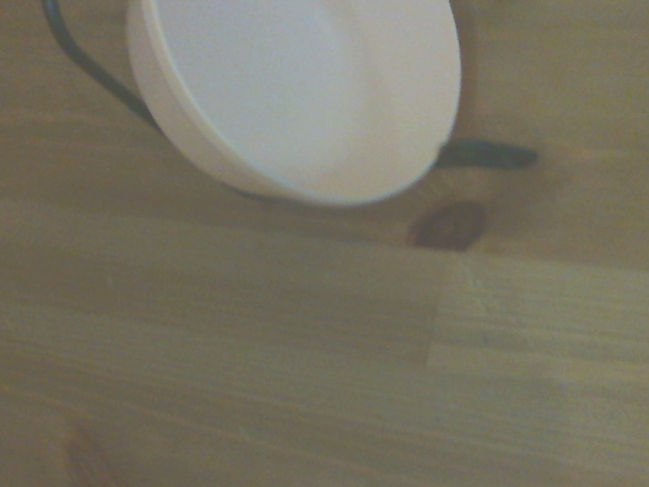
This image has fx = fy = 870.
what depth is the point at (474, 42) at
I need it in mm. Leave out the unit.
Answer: 342
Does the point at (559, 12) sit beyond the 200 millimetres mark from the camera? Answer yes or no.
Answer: yes
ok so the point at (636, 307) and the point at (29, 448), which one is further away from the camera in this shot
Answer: point at (29, 448)
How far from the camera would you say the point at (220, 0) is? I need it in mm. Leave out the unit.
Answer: 308
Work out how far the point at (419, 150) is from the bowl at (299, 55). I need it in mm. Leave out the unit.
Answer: 56
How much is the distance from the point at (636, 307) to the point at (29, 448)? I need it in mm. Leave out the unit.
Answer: 263
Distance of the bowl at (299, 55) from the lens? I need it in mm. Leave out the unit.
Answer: 325
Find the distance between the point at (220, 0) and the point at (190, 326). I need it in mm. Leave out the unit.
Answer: 135
